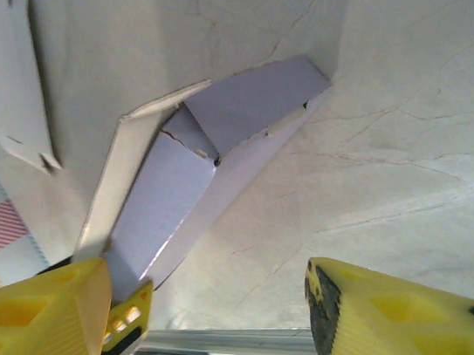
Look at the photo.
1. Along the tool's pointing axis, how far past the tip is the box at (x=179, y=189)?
6 centimeters forward.
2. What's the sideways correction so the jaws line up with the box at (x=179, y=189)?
1 centimeter to the left, approximately.
